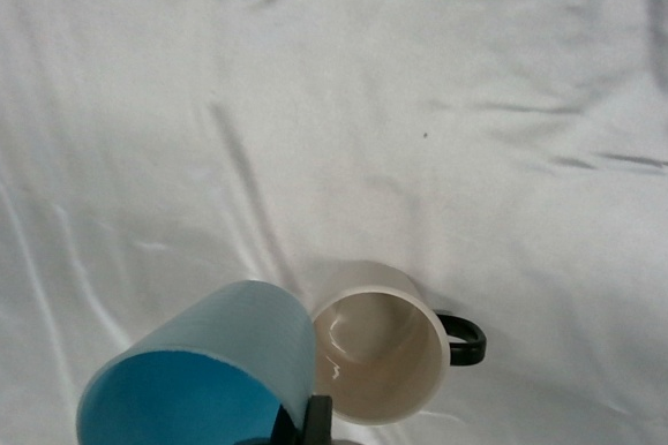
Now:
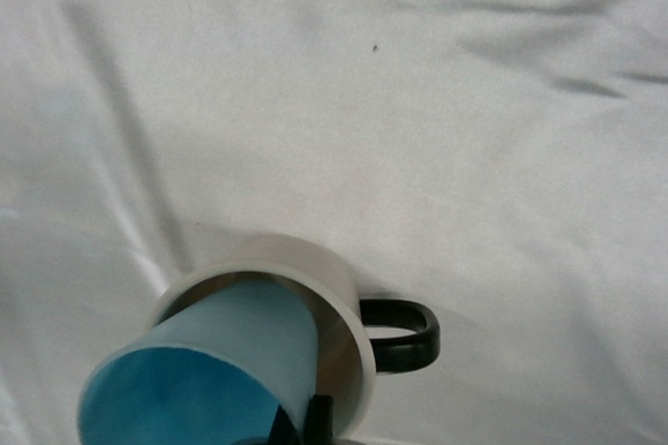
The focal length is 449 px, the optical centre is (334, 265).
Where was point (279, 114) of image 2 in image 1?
[356, 179]
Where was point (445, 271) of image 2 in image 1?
[471, 289]
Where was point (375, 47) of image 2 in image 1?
[425, 134]
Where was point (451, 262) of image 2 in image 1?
[476, 283]
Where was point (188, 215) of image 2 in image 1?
[288, 248]
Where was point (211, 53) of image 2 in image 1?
[310, 137]
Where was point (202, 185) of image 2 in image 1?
[299, 227]
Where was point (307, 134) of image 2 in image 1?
[375, 193]
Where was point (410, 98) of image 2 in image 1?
[448, 169]
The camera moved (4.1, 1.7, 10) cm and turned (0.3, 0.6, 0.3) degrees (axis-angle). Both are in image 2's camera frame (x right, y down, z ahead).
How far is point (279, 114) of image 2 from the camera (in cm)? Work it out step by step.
In image 1: (356, 179)
Lens distortion: small
Corrected for the turn = (356, 179) rotated by (-0.3, -0.6, -0.3) degrees = (351, 181)
Disparity in x = 351 − 279 = 72 px
Pixels from centre = 351 − 334 = 17 px
Depth = (focal length × move right − pixels from centre × move ahead) / disparity = (449 × 4.1 − 17 × 10) / 72 = (1840.9 − 170) / 72 = 1670.9 / 72 = 23.2 cm
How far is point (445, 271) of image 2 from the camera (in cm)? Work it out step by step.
In image 1: (471, 289)
Lens distortion: small
Corrected for the turn = (471, 289) rotated by (-0.3, -0.6, -0.3) degrees = (466, 291)
Disparity in x = 466 − 445 = 21 px
Pixels from centre = 466 − 334 = 132 px
Depth = (focal length × move right − pixels from centre × move ahead) / disparity = (449 × 4.1 − 132 × 10) / 21 = (1840.9 − 1320) / 21 = 520.9 / 21 = 24.8 cm
